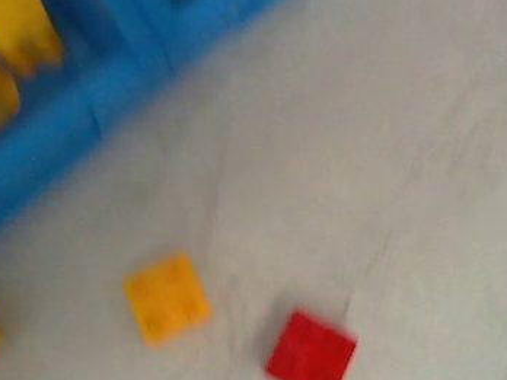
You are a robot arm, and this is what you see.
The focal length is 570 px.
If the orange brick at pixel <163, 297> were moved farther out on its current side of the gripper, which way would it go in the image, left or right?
left
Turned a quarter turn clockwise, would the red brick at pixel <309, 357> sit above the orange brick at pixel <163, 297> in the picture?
no
